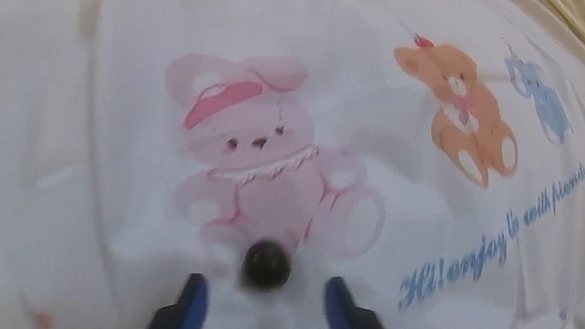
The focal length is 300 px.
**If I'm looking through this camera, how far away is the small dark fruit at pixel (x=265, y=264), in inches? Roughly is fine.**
6 inches

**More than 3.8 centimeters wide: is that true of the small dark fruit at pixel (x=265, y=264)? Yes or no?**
No

